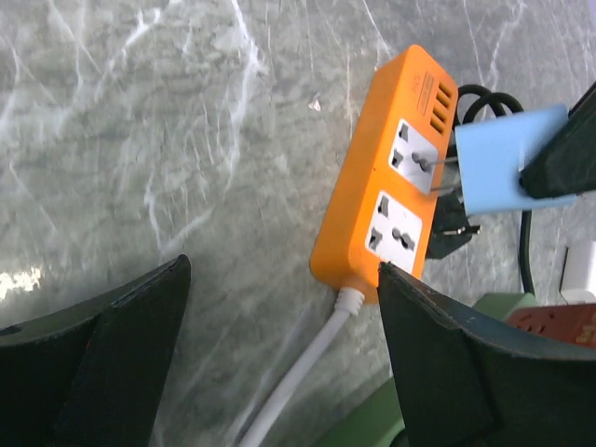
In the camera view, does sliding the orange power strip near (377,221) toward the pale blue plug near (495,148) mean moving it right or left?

right

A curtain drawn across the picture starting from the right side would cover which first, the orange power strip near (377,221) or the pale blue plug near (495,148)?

the pale blue plug

